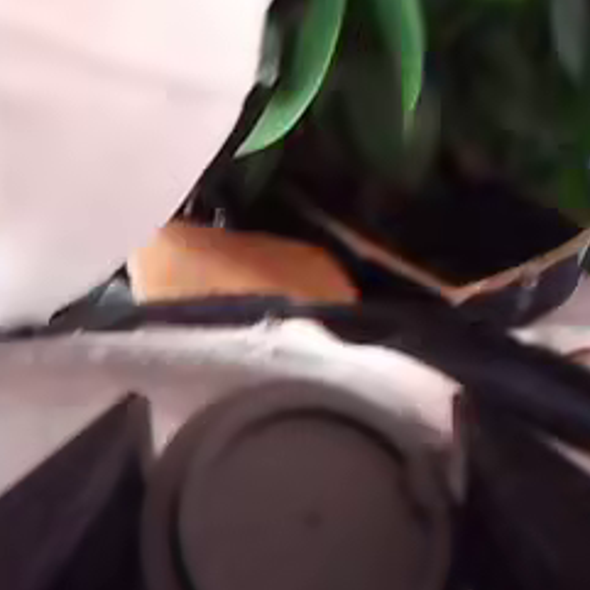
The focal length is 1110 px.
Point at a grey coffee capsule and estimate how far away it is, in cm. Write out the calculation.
Pixel: (307, 544)
Edge pixels: (142, 572), (459, 541)
Size in pixels = √((459 - 142)² + (572 - 541)²) = 319 px
Physical size ≈ 3.2 cm
Depth = focal length × physical size / size in pixels = 1110 × 3.2 / 319 = 11.1 cm
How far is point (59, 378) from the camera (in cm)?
34.5
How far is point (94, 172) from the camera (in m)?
0.302
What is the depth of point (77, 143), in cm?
29.4
